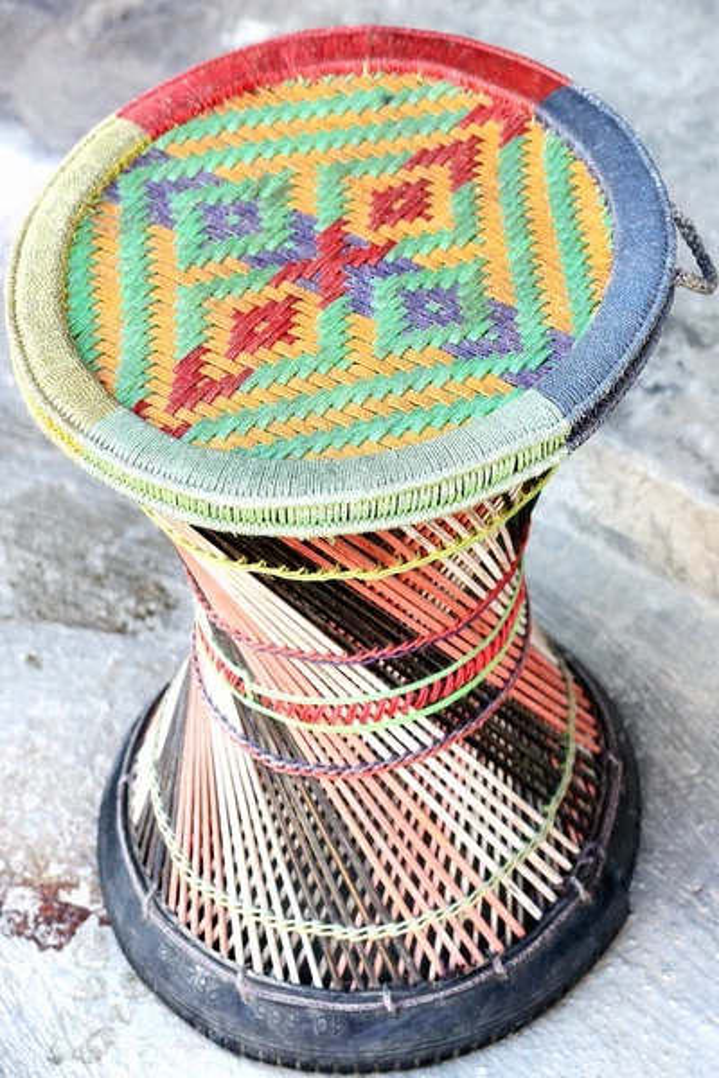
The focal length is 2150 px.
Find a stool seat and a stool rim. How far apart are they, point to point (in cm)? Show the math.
Stool seat: pixel (340, 282), depth ≈ 119.2 cm
Stool rim: pixel (369, 475), depth ≈ 108.4 cm
Difference in the image plane ≈ 11.1 cm
Depth difference = 119.2 − 108.4 = 10.8 cm
Distance = √(difference in the image plane² + depth difference²) = √(11.1² + 10.8²) = 15.5 cm
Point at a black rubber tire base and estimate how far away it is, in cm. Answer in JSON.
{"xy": [374, 1016], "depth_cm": 133.1}
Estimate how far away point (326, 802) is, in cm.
131.6
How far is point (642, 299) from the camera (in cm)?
114.3
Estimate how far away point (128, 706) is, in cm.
157.0
